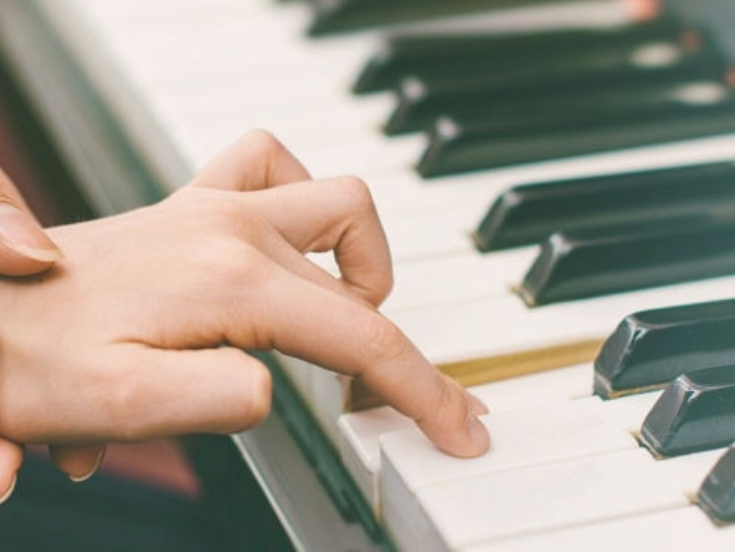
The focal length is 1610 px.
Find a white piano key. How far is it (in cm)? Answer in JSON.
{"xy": [511, 443], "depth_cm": 30.3}
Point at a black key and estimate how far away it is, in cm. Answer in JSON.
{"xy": [551, 83], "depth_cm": 42.9}
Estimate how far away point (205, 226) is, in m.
0.325
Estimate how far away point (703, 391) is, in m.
0.297
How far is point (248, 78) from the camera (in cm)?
44.9
